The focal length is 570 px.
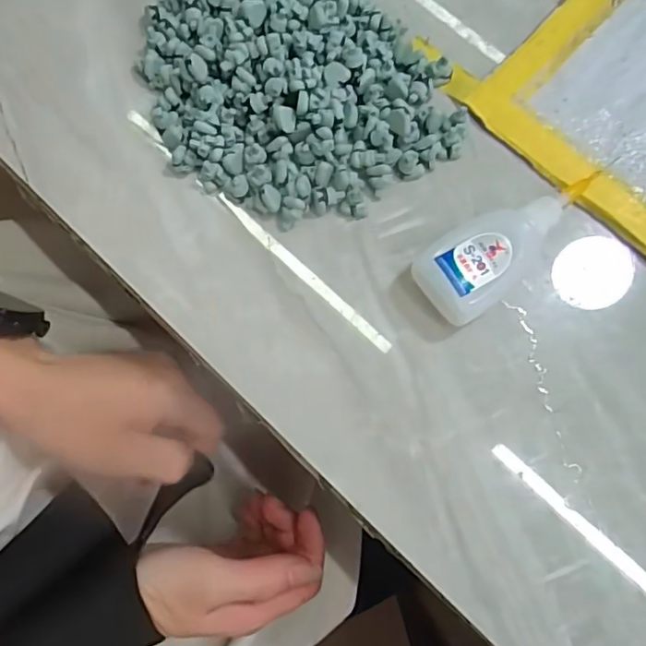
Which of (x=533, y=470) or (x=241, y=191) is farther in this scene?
(x=241, y=191)

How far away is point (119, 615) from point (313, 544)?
0.339ft

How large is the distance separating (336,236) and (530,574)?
164mm

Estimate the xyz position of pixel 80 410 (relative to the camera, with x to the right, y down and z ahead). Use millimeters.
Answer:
(-114, 41, 267)

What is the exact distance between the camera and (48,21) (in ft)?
0.960

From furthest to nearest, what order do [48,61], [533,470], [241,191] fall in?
[48,61] > [241,191] > [533,470]

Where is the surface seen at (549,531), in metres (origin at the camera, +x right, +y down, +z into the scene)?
(0.092, 0.084, 0.231)

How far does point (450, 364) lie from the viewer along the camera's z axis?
0.247m

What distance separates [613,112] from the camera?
0.274 m

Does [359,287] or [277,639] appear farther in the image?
[277,639]

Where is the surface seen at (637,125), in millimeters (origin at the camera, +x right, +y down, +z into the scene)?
(151, -95, 273)

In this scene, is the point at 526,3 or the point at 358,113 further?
the point at 526,3

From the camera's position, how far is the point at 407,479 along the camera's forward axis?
0.236 metres

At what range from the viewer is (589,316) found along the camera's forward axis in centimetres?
25.3

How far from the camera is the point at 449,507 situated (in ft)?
0.766

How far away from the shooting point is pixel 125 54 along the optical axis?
288mm

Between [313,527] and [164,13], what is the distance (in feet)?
0.908

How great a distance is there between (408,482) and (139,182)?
0.185 m

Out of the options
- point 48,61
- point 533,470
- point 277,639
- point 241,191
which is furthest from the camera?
point 277,639

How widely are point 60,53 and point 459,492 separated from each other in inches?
11.24

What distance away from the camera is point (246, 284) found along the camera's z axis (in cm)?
25.6

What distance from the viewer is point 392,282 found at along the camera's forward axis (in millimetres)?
258

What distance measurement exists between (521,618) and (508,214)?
16.5 cm
